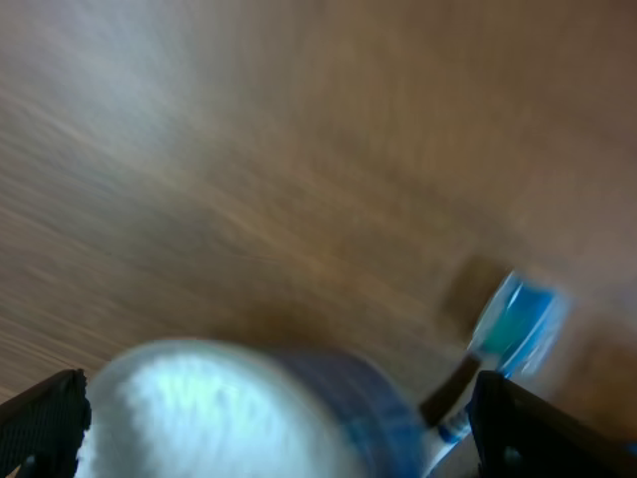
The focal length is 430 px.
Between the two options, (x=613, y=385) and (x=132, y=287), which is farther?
(x=613, y=385)

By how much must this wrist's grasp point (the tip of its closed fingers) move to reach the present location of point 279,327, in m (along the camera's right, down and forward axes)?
(-0.007, 0.002, 0.078)

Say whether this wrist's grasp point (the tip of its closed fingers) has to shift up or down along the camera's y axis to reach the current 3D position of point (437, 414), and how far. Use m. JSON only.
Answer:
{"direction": "down", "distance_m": 0.039}

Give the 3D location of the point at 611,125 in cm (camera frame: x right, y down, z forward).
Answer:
(11.5, -4.5, 17.9)

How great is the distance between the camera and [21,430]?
69 mm

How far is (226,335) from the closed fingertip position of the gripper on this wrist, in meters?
0.082

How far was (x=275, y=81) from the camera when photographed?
16.4cm

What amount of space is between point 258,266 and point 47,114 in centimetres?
10.0

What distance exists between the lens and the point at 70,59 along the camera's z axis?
0.509 feet

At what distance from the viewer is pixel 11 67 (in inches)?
6.02

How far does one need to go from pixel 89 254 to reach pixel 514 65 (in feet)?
0.595

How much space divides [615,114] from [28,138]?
0.229 metres

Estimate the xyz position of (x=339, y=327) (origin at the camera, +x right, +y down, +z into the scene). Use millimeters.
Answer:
(8, 36, 175)

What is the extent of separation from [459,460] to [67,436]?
0.160 metres

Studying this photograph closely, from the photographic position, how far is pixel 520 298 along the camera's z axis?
0.173 m

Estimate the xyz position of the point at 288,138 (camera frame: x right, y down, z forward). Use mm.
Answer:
(-12, -39, 166)

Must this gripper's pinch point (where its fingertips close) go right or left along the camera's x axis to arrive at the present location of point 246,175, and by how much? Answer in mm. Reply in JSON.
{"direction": "left", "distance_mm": 19}

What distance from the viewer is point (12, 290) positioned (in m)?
0.161

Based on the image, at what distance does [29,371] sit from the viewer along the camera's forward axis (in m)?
0.164

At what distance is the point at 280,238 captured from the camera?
0.170 m

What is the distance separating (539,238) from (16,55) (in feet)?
0.709

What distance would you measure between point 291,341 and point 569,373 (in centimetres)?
11.8

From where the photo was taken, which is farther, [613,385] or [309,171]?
[613,385]

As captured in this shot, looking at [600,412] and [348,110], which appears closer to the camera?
[348,110]

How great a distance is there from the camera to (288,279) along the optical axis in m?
0.171
